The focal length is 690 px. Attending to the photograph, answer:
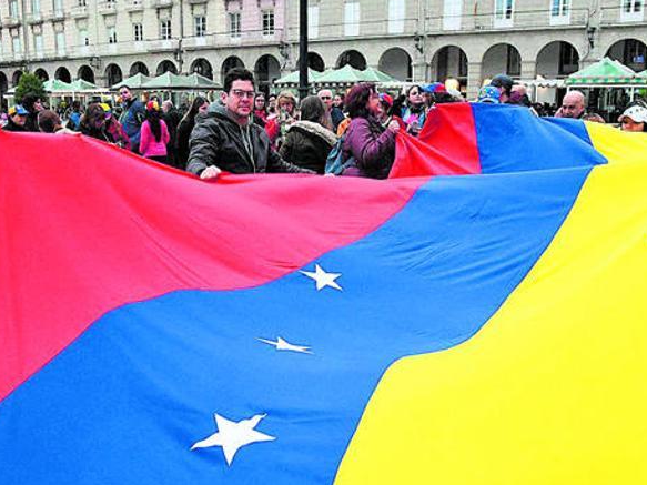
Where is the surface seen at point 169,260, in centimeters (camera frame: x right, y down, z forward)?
(-67, 8, 297)

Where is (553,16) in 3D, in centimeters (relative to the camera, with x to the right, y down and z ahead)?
(1083, -1072, 3358)

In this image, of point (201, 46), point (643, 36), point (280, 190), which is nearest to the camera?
point (280, 190)

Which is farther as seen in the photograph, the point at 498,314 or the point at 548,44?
the point at 548,44

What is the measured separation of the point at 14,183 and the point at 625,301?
2.20 metres

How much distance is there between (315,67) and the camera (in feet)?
135

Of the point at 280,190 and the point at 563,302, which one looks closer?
the point at 563,302

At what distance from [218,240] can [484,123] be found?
10.2ft

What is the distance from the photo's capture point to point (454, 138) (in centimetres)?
569

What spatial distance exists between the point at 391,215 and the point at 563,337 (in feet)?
6.58

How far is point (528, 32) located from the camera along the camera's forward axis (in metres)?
34.1

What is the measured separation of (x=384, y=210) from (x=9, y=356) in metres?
2.40

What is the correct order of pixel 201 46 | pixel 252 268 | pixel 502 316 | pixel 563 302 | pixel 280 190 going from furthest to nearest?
pixel 201 46
pixel 280 190
pixel 252 268
pixel 502 316
pixel 563 302

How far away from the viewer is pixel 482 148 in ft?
18.2

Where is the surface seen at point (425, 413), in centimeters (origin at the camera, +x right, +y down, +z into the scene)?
(29, 49, 200)

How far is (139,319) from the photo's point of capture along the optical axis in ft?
8.24

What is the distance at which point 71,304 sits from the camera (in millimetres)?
2456

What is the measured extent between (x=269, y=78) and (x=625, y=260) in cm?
4178

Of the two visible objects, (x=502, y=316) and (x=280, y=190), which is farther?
(x=280, y=190)

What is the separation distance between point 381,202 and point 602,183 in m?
1.19

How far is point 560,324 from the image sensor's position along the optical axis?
2145 mm

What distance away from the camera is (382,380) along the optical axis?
2324mm

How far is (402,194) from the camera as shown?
420cm
